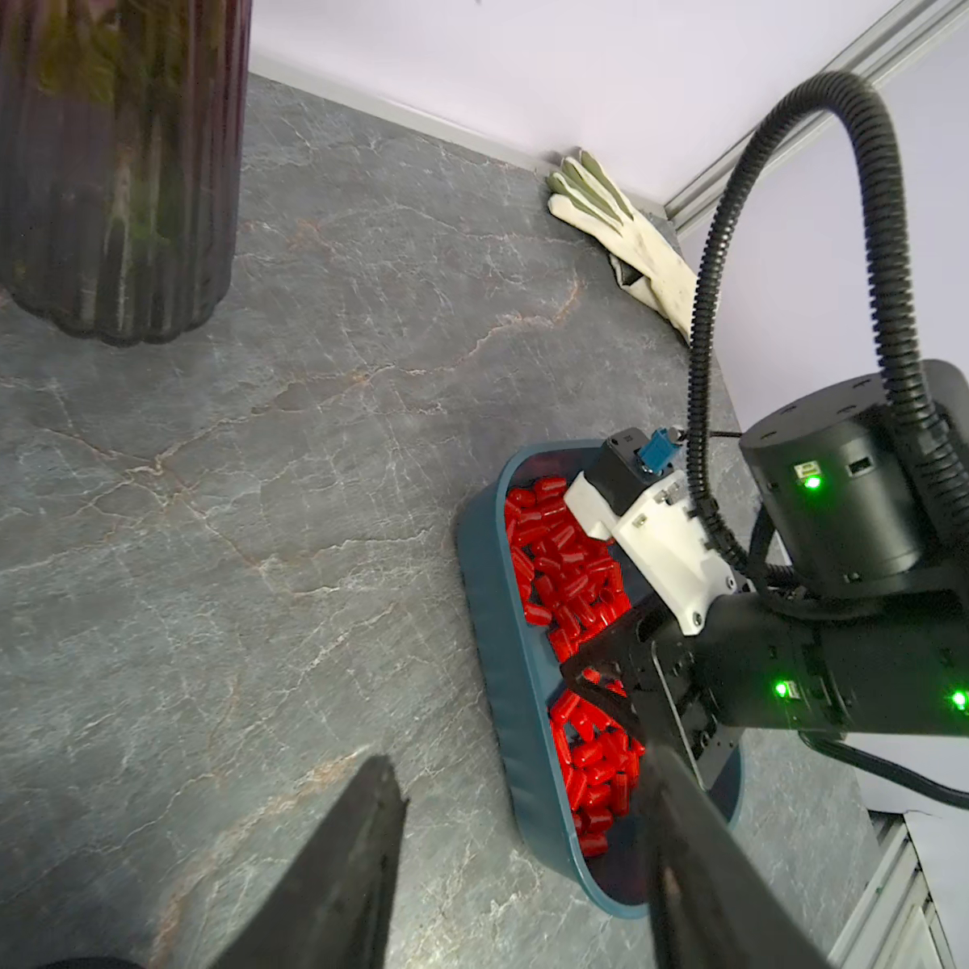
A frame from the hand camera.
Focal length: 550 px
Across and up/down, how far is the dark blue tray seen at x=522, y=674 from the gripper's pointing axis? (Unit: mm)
right: 7 mm, down: 128 mm

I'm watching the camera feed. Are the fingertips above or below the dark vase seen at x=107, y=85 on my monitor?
below

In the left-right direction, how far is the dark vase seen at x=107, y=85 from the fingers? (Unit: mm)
left: 129 mm

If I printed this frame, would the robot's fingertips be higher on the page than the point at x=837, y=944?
yes

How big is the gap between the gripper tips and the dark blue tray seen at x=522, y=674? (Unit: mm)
197 mm

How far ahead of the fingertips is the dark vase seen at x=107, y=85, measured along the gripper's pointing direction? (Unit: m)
0.147 m

